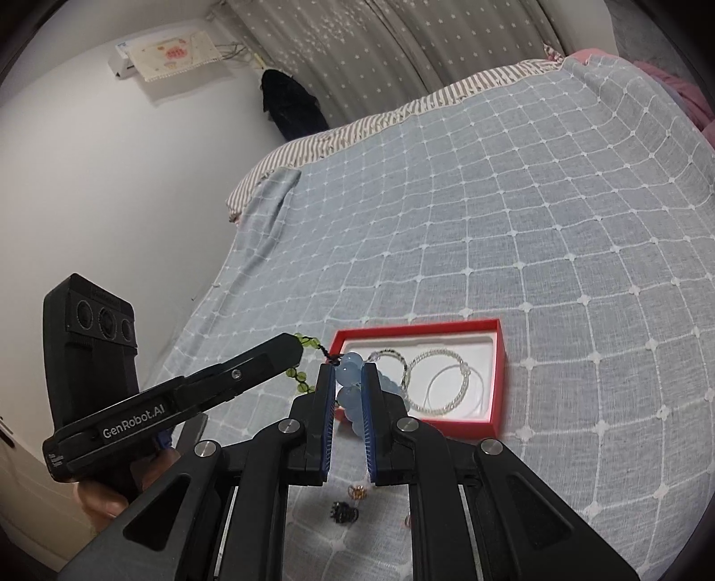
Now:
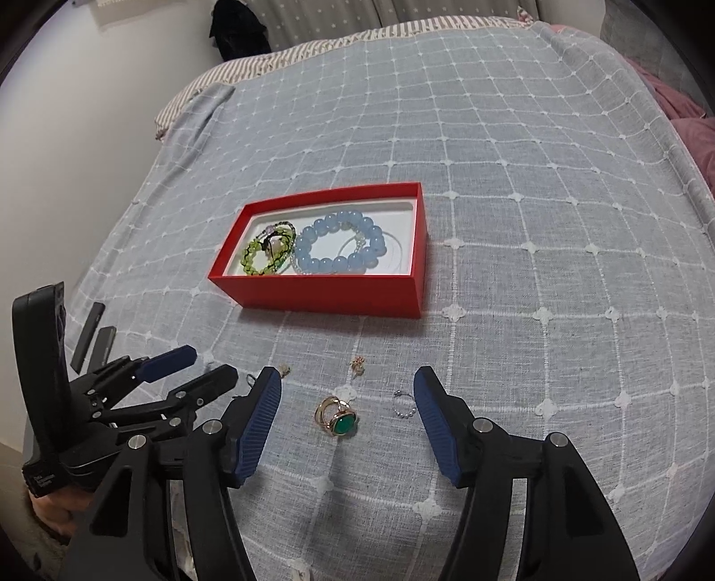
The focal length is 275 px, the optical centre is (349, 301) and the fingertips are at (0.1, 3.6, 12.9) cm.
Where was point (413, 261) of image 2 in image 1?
[493, 402]
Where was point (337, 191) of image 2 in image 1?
[426, 326]
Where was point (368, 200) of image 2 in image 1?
[454, 334]
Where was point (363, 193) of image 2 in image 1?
[449, 327]
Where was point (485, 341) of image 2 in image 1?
[549, 458]
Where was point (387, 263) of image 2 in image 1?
[472, 399]
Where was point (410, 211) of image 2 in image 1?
[490, 345]
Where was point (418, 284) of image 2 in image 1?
[496, 420]
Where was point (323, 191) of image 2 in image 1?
[413, 322]
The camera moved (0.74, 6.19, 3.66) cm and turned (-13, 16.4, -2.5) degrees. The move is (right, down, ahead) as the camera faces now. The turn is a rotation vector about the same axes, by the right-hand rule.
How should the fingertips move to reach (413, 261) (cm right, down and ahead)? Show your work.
In image 1: (493, 402)
Lens distortion: too large to triangulate
Depth by eye ≈ 16.5 cm
Right of the camera = (x - centre x) · depth / focal length = (413 - 349) · 16.5 / 275 = 3.8 cm
Down from the camera = (y - centre y) · depth / focal length = (261 - 301) · 16.5 / 275 = -2.4 cm
Offset = (right, down, depth) - fingertips = (3.8, -2.4, 16.5) - (0.1, 3.6, 12.9) = (3.7, -6.0, 3.6) cm
If I closed now, would that point be between the fingertips? no
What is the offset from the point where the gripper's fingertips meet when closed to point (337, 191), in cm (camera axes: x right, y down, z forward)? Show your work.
In image 1: (426, 326)
Lens distortion: too large to triangulate
Depth by eye ≈ 22.7 cm
Right of the camera ≈ -1.1 cm
Down from the camera ≈ -9.6 cm
Offset = (right, down, depth) - fingertips = (-1.1, -9.6, 22.7) - (0.1, 3.6, 12.9) = (-1.2, -13.2, 9.8) cm
If I closed now, would that point be between the fingertips? no
